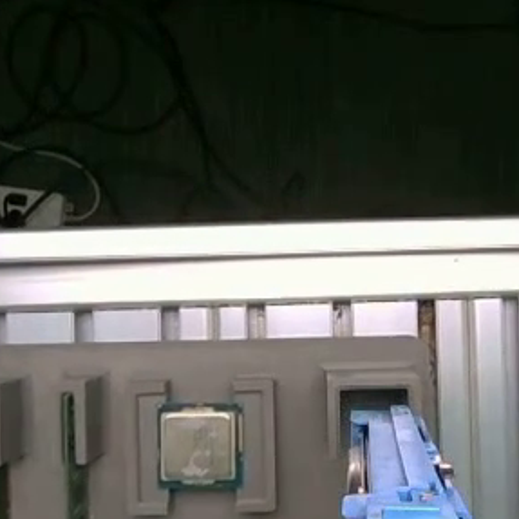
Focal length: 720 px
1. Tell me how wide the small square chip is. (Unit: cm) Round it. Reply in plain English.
The small square chip has a width of 3 centimeters.
